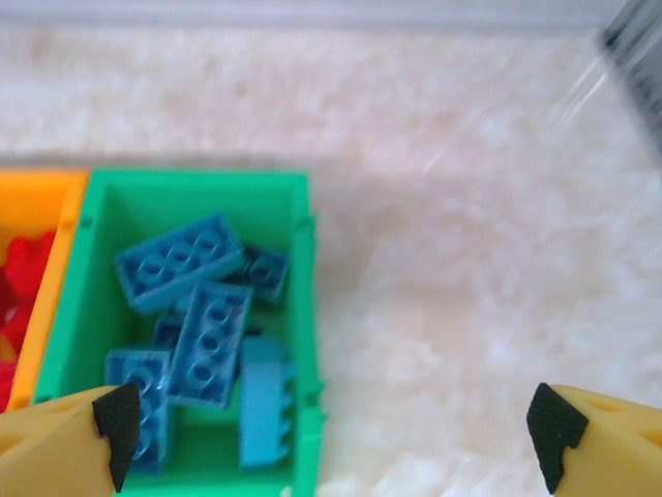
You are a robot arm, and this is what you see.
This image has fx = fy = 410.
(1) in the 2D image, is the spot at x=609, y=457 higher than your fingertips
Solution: no
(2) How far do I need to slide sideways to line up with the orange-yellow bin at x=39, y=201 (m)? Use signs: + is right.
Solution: -0.166
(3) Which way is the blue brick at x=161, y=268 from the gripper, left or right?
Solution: left
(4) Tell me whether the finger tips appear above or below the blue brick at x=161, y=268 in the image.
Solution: below
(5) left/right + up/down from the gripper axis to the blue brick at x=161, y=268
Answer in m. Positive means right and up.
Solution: (-0.093, -0.033)
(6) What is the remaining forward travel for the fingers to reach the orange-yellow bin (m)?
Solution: 0.151
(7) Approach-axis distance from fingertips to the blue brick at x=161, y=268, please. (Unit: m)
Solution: 0.130
